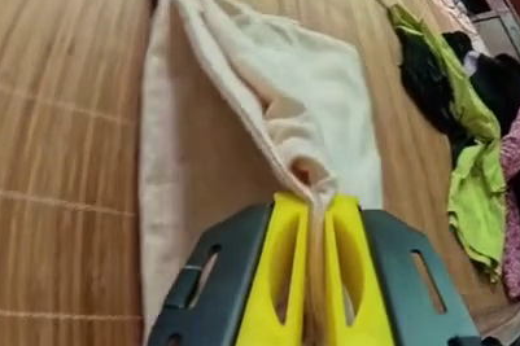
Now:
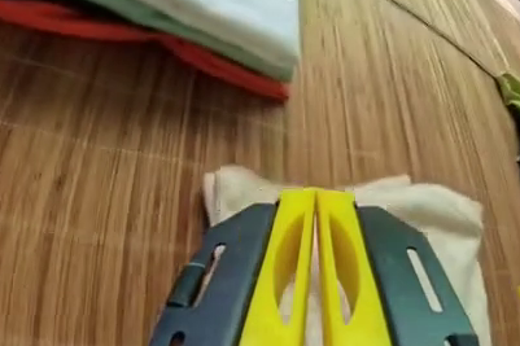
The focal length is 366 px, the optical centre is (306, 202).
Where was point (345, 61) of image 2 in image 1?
out of view
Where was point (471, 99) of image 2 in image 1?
[361, 14]
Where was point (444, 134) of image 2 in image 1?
[330, 17]
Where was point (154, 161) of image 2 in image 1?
out of view
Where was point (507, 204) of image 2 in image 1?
[384, 85]
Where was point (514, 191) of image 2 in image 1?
[391, 80]
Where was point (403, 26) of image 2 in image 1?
out of view
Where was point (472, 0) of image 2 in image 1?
out of view
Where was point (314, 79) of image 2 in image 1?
out of view
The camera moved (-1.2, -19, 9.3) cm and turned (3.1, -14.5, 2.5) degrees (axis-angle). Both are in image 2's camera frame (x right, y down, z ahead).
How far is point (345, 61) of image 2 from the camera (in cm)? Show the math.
Match in image 1: out of view, so can't triangulate
Estimated depth ≈ 39.8 cm
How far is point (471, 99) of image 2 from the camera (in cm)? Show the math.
Match in image 1: (361, 14)
Lens distortion: too large to triangulate
Estimated depth ≈ 56.6 cm
